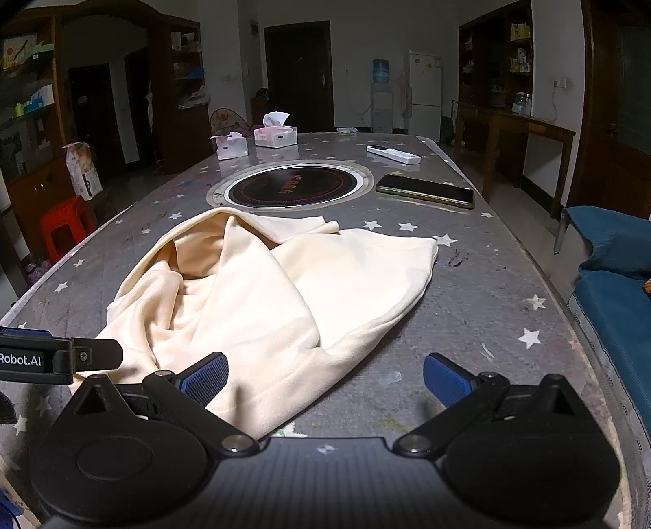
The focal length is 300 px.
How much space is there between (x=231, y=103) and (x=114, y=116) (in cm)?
198.9

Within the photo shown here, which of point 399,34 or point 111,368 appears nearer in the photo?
point 111,368

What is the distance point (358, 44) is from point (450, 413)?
5.077m

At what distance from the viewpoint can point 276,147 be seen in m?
0.807

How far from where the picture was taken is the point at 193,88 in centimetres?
320.1

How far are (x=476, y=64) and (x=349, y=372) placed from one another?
458.9 centimetres

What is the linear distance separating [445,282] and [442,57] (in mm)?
4966

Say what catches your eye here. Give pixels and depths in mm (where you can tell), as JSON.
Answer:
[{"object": "white fridge", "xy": [425, 94], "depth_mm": 3596}, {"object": "dark door", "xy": [299, 77], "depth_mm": 3969}, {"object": "blue sofa", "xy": [610, 285]}]

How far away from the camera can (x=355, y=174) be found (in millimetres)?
567

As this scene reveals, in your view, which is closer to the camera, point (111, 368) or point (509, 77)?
point (111, 368)

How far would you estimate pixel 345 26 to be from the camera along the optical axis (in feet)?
11.104

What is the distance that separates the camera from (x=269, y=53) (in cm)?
371.7

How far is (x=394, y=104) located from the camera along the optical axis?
403.1 cm

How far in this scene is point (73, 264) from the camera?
1.147 feet

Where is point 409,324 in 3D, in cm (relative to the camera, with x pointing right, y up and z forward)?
(6.7, -3.5, 23.3)

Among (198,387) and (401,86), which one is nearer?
(198,387)

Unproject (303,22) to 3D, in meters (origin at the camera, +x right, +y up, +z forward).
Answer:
(-0.338, 4.003, 3.398)

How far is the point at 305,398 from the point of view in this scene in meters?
0.173
